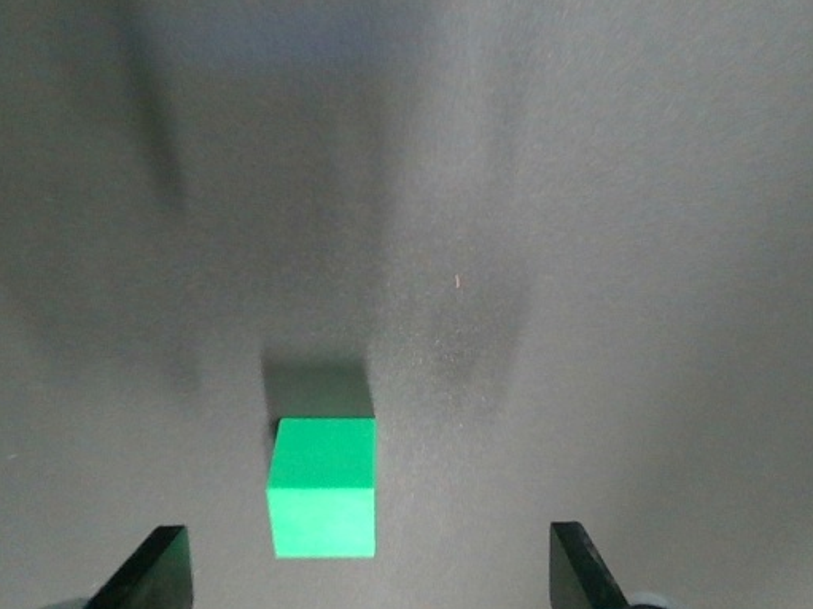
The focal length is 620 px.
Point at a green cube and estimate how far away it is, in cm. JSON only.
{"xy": [322, 511], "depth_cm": 19.8}
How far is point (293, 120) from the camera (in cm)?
16.5
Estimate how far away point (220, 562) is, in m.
0.266
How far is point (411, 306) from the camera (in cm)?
19.8
